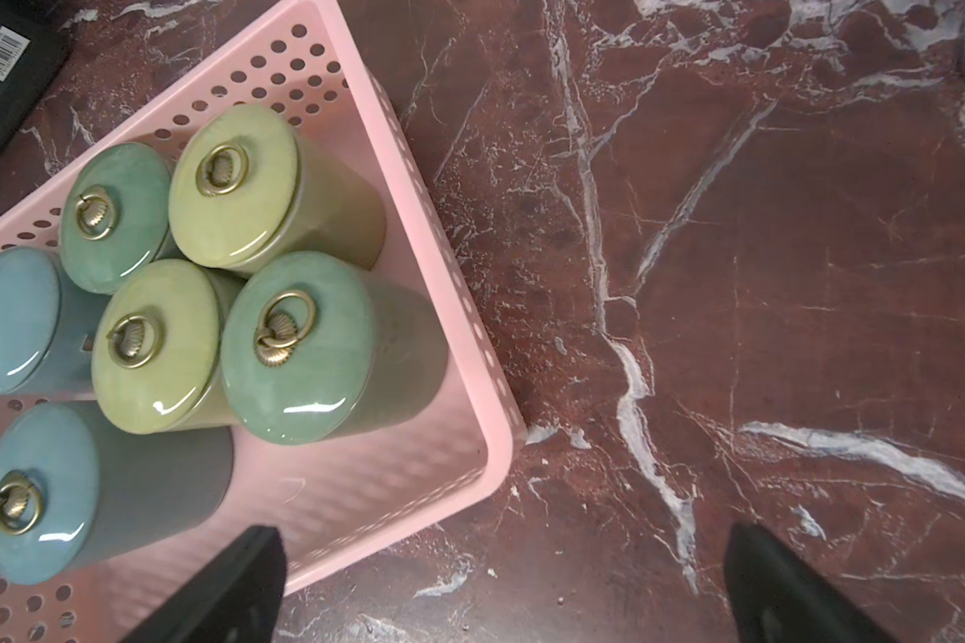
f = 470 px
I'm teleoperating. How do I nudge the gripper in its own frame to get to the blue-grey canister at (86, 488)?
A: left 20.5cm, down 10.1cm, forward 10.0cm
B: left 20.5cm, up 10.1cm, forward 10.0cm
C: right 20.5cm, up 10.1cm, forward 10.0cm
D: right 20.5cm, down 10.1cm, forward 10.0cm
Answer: A
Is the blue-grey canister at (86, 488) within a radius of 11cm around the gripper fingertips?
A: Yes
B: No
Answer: B
